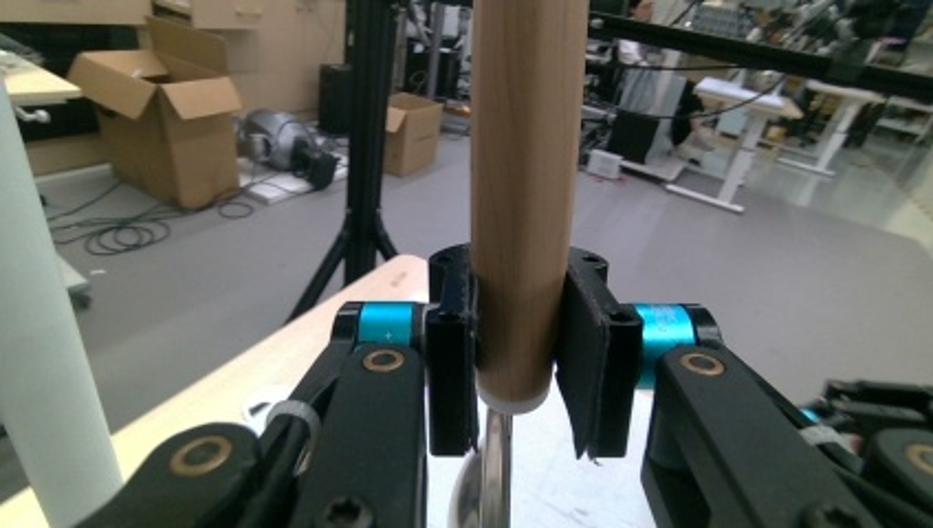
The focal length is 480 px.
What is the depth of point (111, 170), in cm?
220.1
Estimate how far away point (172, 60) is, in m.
2.095
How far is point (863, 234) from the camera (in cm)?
300.7
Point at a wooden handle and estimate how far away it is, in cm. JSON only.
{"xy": [529, 42], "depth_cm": 7.8}
